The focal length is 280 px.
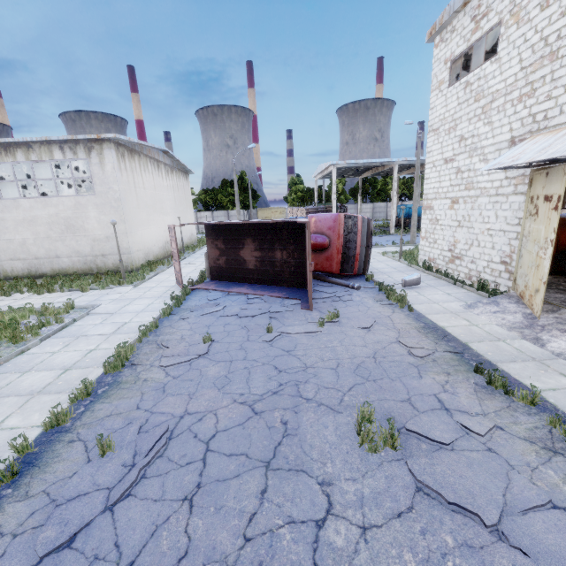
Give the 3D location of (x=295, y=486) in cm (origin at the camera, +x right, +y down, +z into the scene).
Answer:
(17, 271, 376)

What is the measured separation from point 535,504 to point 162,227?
82.0ft

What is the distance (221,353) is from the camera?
7.41 metres

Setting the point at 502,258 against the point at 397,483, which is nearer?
the point at 397,483

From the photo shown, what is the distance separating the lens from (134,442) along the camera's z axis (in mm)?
4617

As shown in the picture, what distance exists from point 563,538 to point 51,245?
76.5 feet

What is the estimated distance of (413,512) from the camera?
133 inches

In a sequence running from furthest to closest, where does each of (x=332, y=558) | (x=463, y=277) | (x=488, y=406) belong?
1. (x=463, y=277)
2. (x=488, y=406)
3. (x=332, y=558)

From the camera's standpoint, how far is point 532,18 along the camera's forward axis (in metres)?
8.58

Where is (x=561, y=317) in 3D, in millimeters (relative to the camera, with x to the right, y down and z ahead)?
(7667, 939, 7801)

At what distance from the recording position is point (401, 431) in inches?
181

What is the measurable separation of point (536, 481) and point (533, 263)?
6.76 m

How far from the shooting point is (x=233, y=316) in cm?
998

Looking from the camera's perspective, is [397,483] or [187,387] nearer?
[397,483]

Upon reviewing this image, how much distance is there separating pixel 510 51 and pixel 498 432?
1195 cm

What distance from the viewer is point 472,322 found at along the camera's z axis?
8477mm

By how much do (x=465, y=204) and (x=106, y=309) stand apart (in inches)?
608

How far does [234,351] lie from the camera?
7.46 metres

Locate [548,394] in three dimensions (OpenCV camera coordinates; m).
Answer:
(4.92, 2.07, 5.24)

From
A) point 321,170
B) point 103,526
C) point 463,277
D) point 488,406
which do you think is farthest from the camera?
point 321,170

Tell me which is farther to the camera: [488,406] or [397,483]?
[488,406]

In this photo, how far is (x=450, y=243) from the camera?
13195 millimetres

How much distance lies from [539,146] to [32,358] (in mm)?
14863
